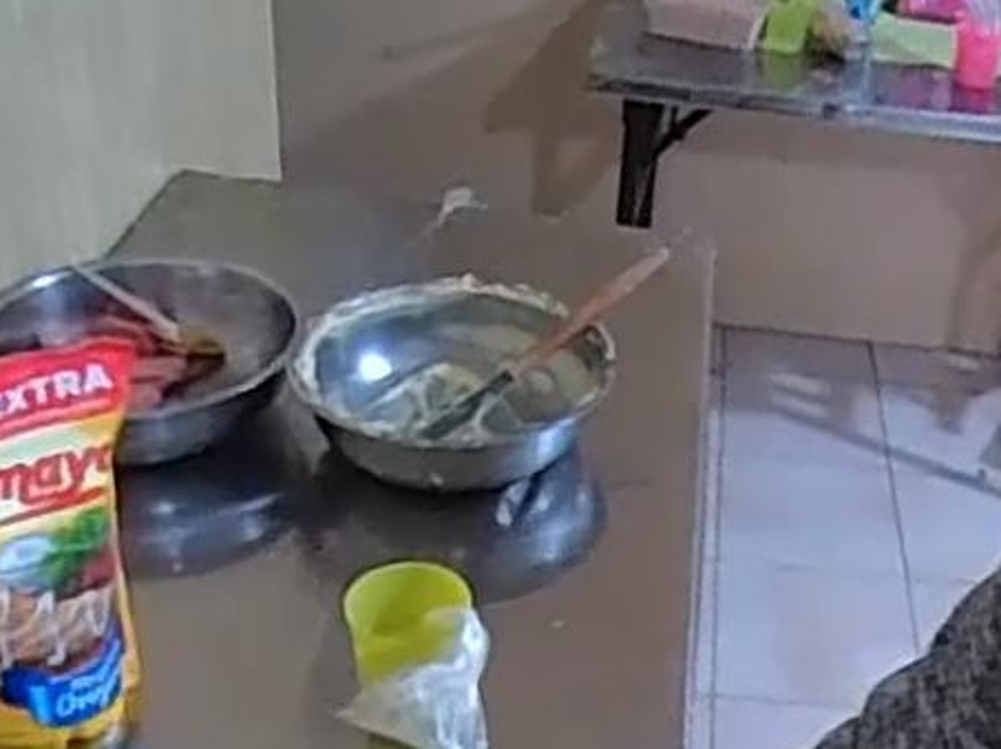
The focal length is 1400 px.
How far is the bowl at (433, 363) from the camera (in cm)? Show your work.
Edge pixels: (289, 378), (615, 378)
True size: about 27.7 cm
Size in the image = 615 - 289 = 326 px
Distance = focal length * true size / size in the image = 1400 * 27.7 / 326 = 119.0 cm
